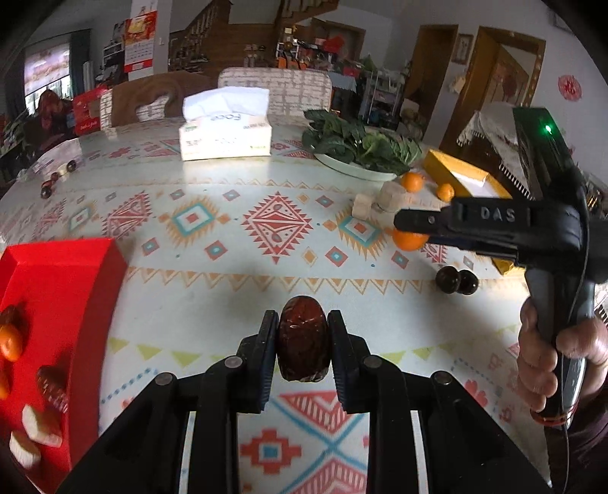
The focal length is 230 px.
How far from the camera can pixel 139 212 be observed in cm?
22.1

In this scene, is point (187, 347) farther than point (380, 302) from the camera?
No

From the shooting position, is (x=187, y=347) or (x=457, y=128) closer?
(x=187, y=347)

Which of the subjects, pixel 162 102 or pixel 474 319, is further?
pixel 162 102

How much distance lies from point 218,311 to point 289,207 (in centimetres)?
14.4

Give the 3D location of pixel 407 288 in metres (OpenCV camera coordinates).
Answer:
(0.100, 0.031, 0.206)

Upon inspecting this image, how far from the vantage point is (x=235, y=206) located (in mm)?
247

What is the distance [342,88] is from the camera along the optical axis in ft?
7.080

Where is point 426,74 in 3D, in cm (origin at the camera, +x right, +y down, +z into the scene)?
(179.6, -264.3, 225.7)

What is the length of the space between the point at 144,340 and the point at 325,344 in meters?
0.134

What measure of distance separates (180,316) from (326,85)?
86.4 centimetres

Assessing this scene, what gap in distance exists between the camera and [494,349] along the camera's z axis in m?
0.167

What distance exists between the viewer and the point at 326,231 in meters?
0.241

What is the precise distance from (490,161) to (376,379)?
5.719ft

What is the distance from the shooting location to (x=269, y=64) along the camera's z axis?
1.902 meters

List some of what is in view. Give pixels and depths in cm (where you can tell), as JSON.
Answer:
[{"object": "red box", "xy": [57, 304]}, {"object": "dark red date", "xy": [303, 342], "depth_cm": 9.7}]

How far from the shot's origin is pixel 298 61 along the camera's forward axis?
1904 mm

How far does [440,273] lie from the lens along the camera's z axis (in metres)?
0.205
